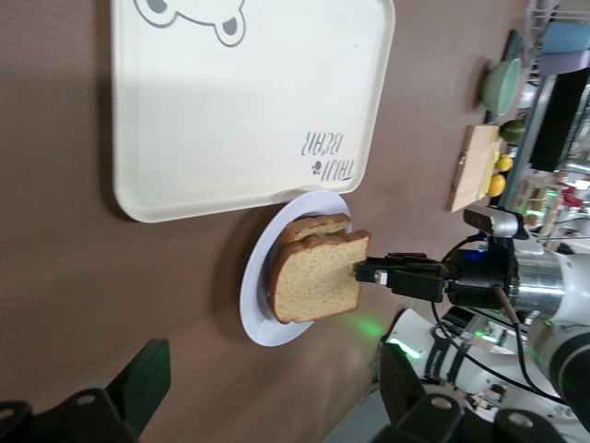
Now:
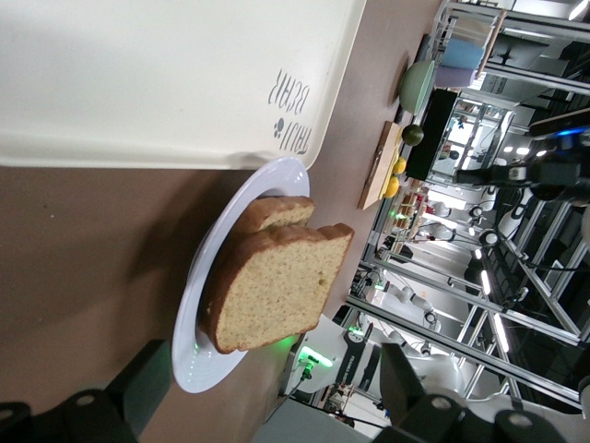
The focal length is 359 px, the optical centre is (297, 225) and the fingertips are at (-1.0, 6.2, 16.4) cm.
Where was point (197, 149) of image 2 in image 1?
[248, 196]
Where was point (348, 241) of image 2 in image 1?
[367, 242]
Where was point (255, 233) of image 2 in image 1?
[292, 242]
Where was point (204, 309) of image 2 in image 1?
[266, 294]
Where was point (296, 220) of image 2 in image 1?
[332, 231]
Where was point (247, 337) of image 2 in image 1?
[298, 313]
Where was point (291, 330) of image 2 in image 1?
[334, 310]
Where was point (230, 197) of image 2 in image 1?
[269, 222]
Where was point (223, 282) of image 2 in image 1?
[274, 275]
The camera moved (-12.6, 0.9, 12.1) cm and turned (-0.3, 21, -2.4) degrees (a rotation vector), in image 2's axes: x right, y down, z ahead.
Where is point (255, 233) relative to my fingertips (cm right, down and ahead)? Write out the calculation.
In image 1: (292, 242)
Lens distortion: small
Without the rotation = (292, 242) rotated by (0.3, -21, 2.4) degrees = (153, 238)
Disparity in x = 153 − 255 = -102 px
Pixels from centre = 153 − 297 = -144 px
Depth = (focal length × move right − pixels from centre × move ahead) / disparity = (359 × (-12.6) − (-144) × 12.1) / (-102) = (-4523.4 − (-1742.4)) / (-102) = -2781 / (-102) = 27.3 cm
Right of the camera = (x − centre x) × depth / focal length = (255 − 297) × 27.3 / 359 = -3.2 cm
Down from the camera = (y − centre y) × depth / focal length = (233 − 225) × 27.3 / 359 = 0.6 cm
Offset = (right, down, depth) − fingertips = (-3.2, 0.6, 27.3) − (-1.0, 6.2, 16.4) = (-2.2, -5.6, 10.9) cm
Would the fingertips close on that exact spot? no
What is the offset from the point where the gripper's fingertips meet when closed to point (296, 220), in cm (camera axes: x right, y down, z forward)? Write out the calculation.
In image 1: (332, 231)
Lens distortion: small
Without the rotation = (332, 231) rotated by (0.3, -21, 2.4) degrees = (198, 228)
Disparity in x = 198 − 296 = -98 px
Pixels from centre = 198 − 297 = -99 px
Depth = (focal length × move right − pixels from centre × move ahead) / disparity = (359 × (-12.6) − (-99) × 12.1) / (-98) = (-4523.4 − (-1197.9)) / (-98) = -3325.5 / (-98) = 33.9 cm
Right of the camera = (x − centre x) × depth / focal length = (296 − 297) × 33.9 / 359 = -0.1 cm
Down from the camera = (y − centre y) × depth / focal length = (220 − 225) × 33.9 / 359 = -0.5 cm
Offset = (right, down, depth) − fingertips = (-0.1, -0.5, 33.9) − (-1.0, 6.2, 16.4) = (0.9, -6.7, 17.5) cm
Would the fingertips close on that exact spot? no
